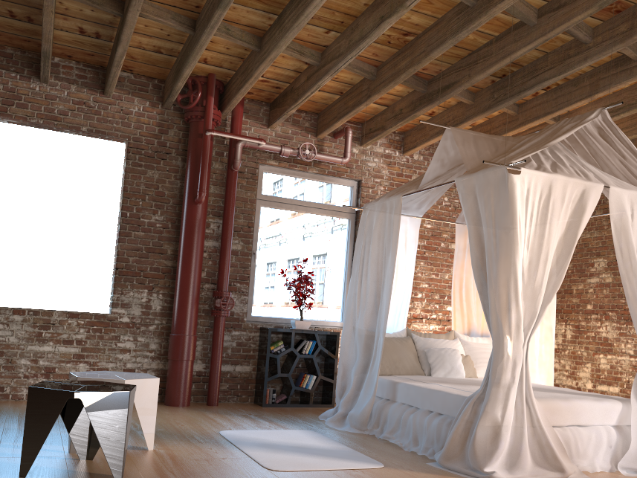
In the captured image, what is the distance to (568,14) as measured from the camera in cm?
489

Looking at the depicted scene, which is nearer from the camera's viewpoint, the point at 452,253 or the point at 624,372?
the point at 624,372

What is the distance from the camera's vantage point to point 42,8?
206 inches

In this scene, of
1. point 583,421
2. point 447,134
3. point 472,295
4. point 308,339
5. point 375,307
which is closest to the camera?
point 583,421

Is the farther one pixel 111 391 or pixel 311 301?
pixel 311 301

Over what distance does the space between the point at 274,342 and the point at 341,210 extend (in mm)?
1804

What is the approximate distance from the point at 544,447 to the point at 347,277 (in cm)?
388

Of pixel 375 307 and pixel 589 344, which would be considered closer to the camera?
pixel 375 307

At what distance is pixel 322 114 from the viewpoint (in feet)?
25.2

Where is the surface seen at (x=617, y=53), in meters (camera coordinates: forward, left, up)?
(5.86, -2.67, 1.66)

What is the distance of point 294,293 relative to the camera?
7.27 m

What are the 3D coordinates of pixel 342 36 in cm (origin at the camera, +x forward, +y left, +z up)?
(582, -20, 176)

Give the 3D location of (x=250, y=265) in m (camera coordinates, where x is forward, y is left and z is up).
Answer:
(7.41, 0.76, -0.30)

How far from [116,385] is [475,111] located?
4.65 m

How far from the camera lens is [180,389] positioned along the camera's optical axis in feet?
21.7

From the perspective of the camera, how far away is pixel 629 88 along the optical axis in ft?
21.3

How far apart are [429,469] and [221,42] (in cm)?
417

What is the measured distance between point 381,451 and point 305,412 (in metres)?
1.95

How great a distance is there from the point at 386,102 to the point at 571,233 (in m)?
3.25

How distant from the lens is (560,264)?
15.0 feet

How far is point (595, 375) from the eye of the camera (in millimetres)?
7896

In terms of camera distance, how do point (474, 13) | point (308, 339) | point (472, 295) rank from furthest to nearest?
point (308, 339) → point (472, 295) → point (474, 13)

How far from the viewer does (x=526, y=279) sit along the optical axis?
4.50 metres
